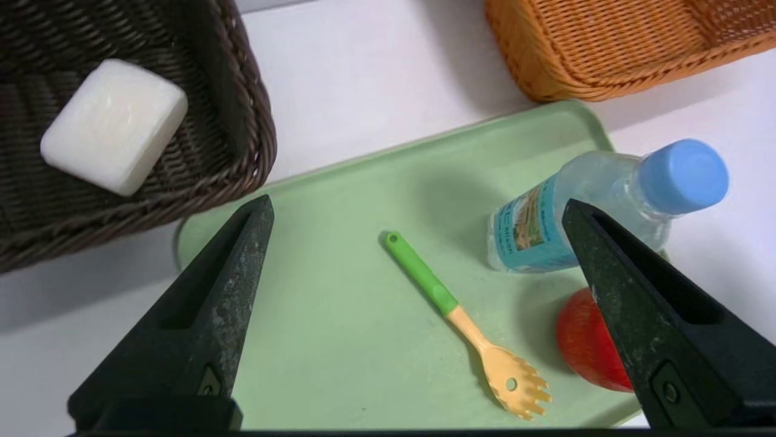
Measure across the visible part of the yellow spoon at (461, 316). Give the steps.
Real span ≈ 17.7 cm
Opposite edges: (392, 232), (541, 414)
Span in the image = √((541 - 392)² + (414 - 232)²) = 235 px
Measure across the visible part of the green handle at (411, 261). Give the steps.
Real span ≈ 7.6 cm
Opposite edges: (388, 234), (451, 310)
Span in the image = √((451 - 388)² + (310 - 234)²) = 99 px
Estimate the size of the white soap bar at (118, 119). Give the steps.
Real span ≈ 8.7 cm
Opposite edges: (81, 178), (149, 71)
Span in the image = √((149 - 81)² + (178 - 71)²) = 127 px
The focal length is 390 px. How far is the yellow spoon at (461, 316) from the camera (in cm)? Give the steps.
Distance = focal length × real span / span in the image = 390 × 17.7 / 235 = 29.4 cm
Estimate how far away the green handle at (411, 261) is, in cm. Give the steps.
Distance = focal length × real span / span in the image = 390 × 7.6 / 99 = 29.9 cm
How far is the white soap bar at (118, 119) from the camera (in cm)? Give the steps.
Distance = focal length × real span / span in the image = 390 × 8.7 / 127 = 26.7 cm
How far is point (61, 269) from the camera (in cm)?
27.5
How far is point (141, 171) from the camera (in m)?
0.27
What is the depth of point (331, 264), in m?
0.30
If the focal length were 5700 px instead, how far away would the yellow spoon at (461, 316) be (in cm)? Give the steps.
Distance = focal length × real span / span in the image = 5700 × 17.7 / 235 = 429.3 cm
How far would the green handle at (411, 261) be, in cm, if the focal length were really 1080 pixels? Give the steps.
Distance = focal length × real span / span in the image = 1080 × 7.6 / 99 = 82.9 cm
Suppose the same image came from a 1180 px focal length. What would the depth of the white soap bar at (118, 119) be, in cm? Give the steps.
Distance = focal length × real span / span in the image = 1180 × 8.7 / 127 = 80.8 cm
